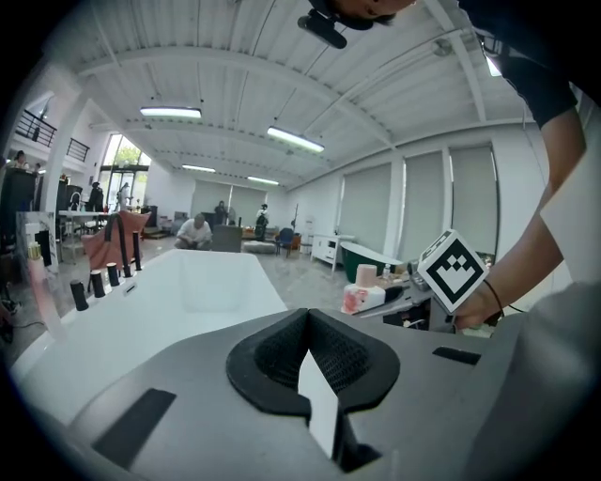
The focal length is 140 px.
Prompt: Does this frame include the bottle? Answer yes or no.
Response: Yes.

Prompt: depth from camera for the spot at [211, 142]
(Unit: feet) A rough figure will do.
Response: Around 10 feet.

